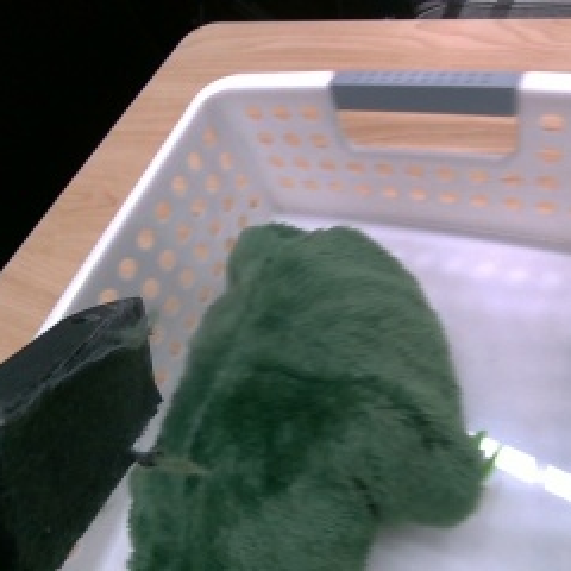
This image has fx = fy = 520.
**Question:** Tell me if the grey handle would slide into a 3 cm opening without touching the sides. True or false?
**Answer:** True.

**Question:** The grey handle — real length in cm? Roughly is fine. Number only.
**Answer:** 7

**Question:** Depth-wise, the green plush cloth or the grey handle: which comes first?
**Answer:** green plush cloth

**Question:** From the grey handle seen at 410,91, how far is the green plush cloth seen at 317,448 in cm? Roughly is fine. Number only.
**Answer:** 14

